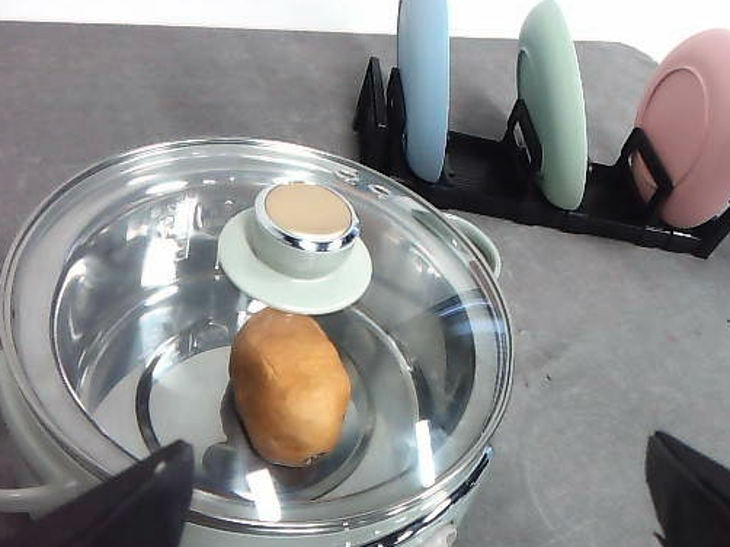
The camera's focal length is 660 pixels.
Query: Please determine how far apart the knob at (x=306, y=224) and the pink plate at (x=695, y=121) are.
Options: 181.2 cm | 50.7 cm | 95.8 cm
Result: 50.7 cm
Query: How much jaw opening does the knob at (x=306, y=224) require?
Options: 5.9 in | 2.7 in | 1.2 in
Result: 2.7 in
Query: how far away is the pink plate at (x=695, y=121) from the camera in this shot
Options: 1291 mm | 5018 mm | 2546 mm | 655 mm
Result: 655 mm
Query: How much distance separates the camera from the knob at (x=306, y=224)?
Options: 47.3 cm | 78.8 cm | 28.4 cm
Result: 28.4 cm
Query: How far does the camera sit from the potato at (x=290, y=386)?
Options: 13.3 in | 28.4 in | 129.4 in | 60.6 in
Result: 13.3 in
